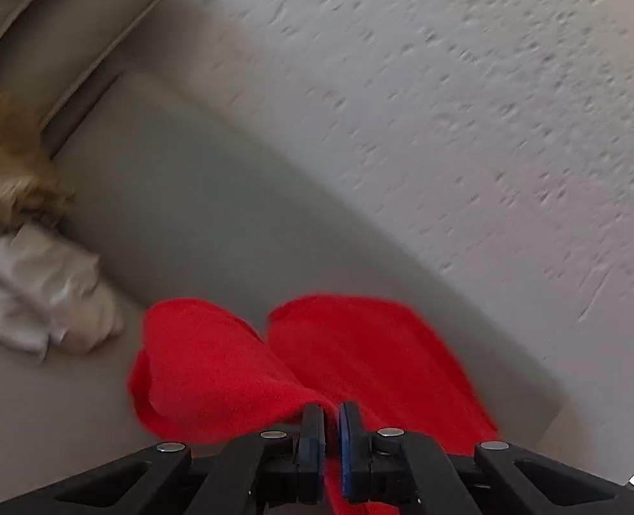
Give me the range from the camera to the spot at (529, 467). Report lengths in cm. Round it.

8

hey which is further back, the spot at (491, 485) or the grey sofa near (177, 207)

grey sofa near (177, 207)

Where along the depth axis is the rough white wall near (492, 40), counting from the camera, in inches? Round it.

26

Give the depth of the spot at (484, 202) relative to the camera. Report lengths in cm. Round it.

72

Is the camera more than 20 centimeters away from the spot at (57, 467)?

yep

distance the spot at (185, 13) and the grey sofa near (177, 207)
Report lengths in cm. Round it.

37

